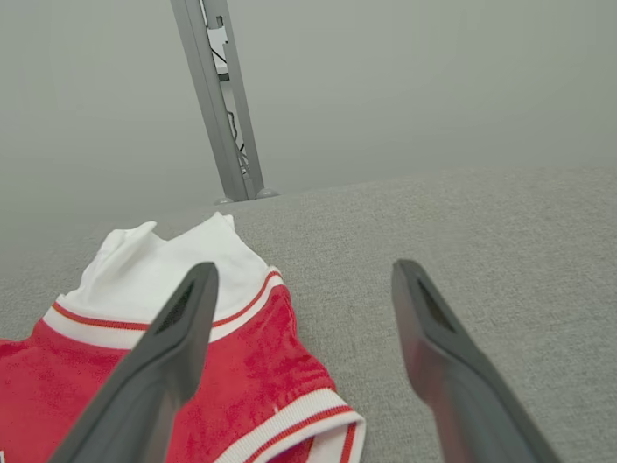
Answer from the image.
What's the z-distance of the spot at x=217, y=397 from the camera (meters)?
About 0.194 meters from the camera.

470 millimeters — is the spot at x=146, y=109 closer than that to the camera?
No

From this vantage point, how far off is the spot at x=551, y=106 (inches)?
It's about 26.1 inches away.

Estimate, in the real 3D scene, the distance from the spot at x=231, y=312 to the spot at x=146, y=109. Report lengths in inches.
Around 19.6 inches.

